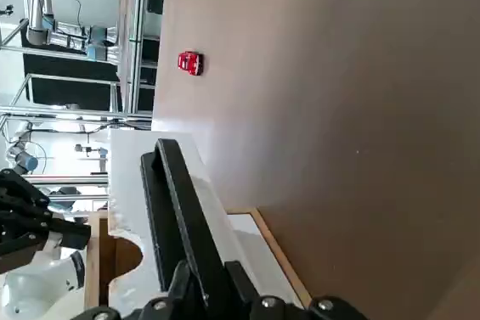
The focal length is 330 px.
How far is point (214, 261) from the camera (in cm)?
14.8
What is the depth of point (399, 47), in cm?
23.3
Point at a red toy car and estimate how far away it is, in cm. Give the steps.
Pixel: (190, 59)
Endpoints: (190, 51), (190, 74)
Apparent span = 74 - 51 = 23 px
True span ≈ 4.9 cm
Depth = focal length * true span / apparent span = 330 * 4.9 / 23 = 70.3 cm
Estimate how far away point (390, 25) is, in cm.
24.2
